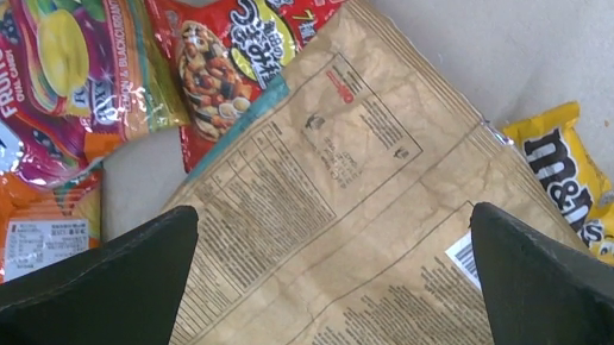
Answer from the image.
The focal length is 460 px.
Relative to the gripper, the small red packet at (x=226, y=46) is on the left.
Ignoring sideways offset, the tan bag at (x=332, y=300) is ahead of the fingertips along the gripper's axis by 31 mm.
From where the picture was taken, the small red packet at (x=226, y=46) is about 267 mm away.
To line the gripper up with the tan bag at (x=332, y=300), it needs to move 7 mm to the left.
